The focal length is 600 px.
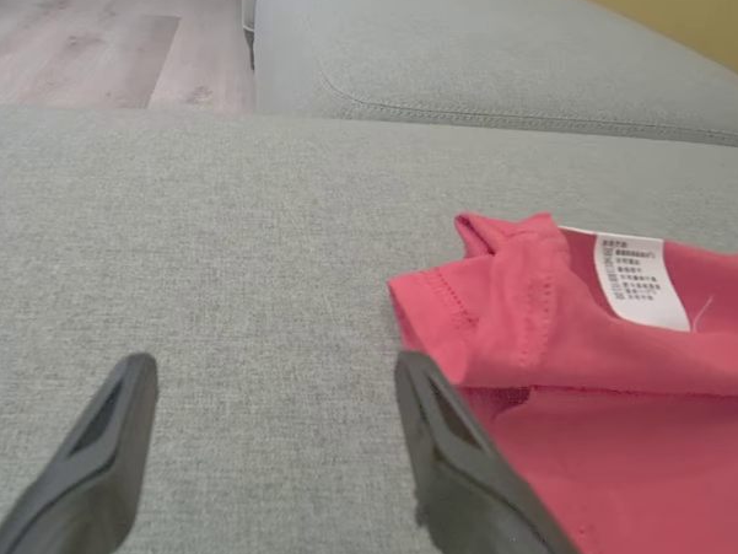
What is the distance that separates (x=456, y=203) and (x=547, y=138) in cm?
14.6

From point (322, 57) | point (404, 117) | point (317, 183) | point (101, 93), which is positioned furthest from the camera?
point (101, 93)

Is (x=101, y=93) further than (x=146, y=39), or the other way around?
(x=146, y=39)

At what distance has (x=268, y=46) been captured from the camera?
103.6 centimetres

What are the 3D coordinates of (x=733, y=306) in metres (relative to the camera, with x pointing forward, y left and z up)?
(0.218, -0.120, -0.010)

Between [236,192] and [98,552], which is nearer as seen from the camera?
[98,552]

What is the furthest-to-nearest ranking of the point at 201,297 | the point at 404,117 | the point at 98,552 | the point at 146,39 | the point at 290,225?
the point at 146,39 → the point at 404,117 → the point at 290,225 → the point at 201,297 → the point at 98,552

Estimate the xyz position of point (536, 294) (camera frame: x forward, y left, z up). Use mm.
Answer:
(172, -44, -5)

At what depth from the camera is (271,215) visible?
254mm

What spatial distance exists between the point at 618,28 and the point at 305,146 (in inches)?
25.15

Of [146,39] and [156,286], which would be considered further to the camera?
[146,39]

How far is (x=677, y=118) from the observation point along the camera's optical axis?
640 millimetres

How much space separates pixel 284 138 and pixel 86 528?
29.2 cm

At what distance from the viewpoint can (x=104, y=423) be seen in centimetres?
8.6

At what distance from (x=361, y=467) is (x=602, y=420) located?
0.239ft

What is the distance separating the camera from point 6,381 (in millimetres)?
158

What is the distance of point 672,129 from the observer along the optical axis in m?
0.64

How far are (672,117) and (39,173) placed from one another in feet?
1.93

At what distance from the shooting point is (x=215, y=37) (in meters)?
1.97

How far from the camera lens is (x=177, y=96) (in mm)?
1461

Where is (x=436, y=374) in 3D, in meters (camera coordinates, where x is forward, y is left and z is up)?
(0.100, -0.011, -0.016)

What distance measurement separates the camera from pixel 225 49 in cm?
186.2

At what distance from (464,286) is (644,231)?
0.423ft
